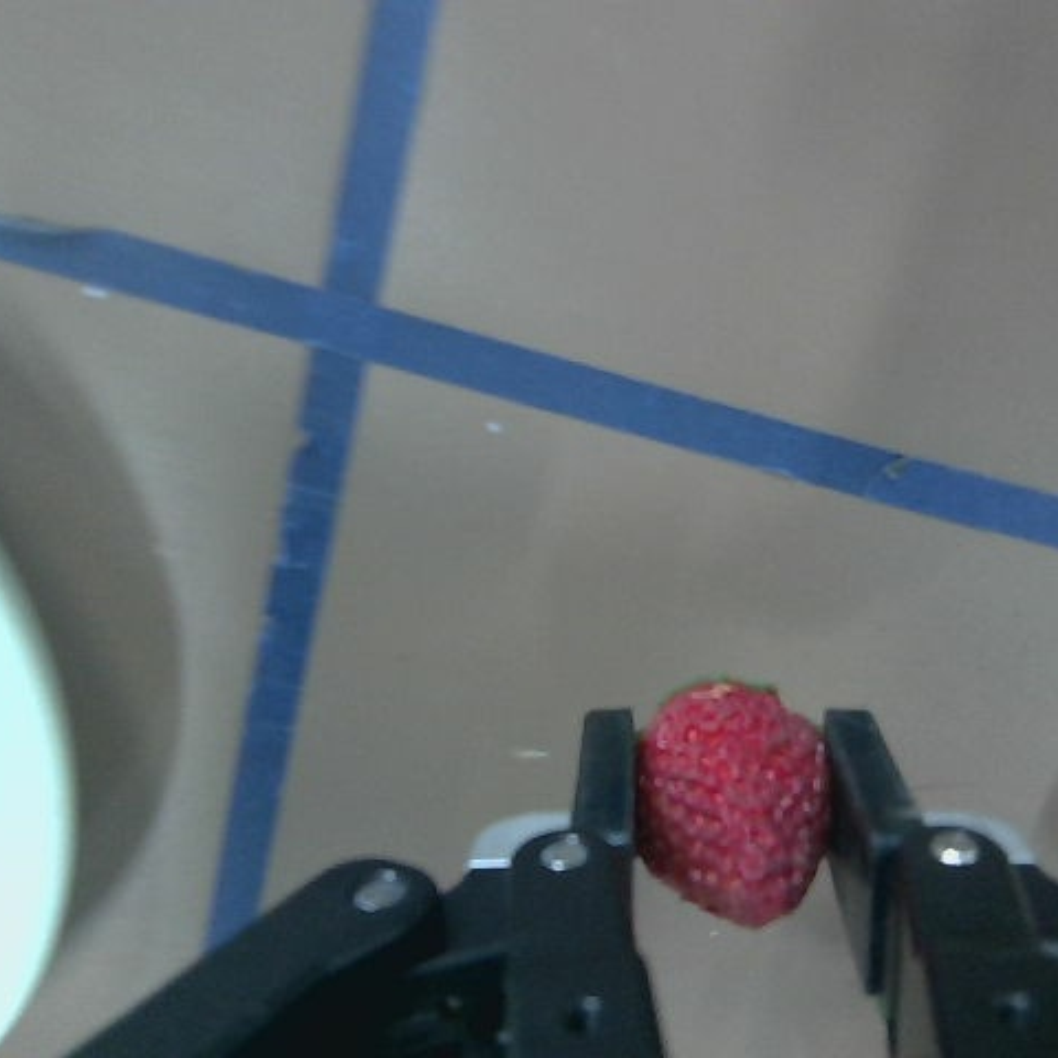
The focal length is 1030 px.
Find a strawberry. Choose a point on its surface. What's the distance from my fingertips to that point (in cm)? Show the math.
Where the fingertips would meet: at (731, 776), depth ≈ 15.9 cm
Strawberry: at (735, 783), depth ≈ 13.5 cm
Ahead = object depth - fingertip depth = 13.5 - 15.9 = -2.4 cm
Right of the fingertips ≈ -0.1 cm
Down from the fingertips ≈ -0.5 cm
Total distance = √(ahead² + right² + down²) = √((-2.4)² + (-0.1)² + (-0.5)²) = 2.5 cm
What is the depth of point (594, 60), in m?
0.161
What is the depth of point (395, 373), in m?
0.176
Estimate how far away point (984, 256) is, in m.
0.175
